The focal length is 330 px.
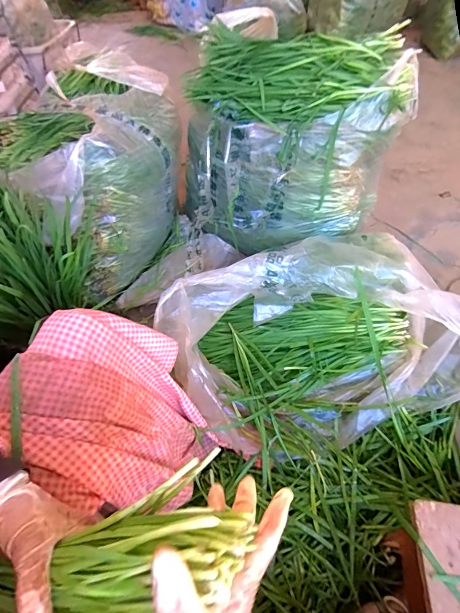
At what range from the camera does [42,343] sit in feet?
1.392

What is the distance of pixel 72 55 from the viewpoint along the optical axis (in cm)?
80.2

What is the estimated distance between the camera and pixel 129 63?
2.573 ft

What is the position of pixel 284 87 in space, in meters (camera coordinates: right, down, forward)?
(0.113, -0.456, 0.687)

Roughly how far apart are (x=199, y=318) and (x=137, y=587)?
1.744 feet

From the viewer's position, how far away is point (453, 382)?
2.053ft

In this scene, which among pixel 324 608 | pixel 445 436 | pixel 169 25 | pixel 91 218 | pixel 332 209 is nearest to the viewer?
pixel 324 608

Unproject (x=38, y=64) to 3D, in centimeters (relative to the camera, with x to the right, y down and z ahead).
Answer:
(-76.5, -97.1, 132.1)

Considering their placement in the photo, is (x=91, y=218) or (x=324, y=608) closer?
(x=324, y=608)

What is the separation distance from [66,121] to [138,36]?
206.7cm

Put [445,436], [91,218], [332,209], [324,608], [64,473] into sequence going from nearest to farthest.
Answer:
[64,473], [324,608], [445,436], [91,218], [332,209]

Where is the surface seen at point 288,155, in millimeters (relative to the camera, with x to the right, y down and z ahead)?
(128, -329, 721)

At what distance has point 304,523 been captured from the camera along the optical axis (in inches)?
23.02

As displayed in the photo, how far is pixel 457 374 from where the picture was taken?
0.633m

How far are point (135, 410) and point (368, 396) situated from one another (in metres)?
0.439

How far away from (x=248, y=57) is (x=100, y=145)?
380mm

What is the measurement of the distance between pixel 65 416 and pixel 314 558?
0.477m

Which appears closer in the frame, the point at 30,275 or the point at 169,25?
the point at 30,275

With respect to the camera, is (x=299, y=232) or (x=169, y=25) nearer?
(x=299, y=232)

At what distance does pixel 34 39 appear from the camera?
131.7 cm

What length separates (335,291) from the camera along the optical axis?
25.86 inches

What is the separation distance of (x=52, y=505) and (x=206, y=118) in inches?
30.12

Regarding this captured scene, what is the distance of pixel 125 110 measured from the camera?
758 mm
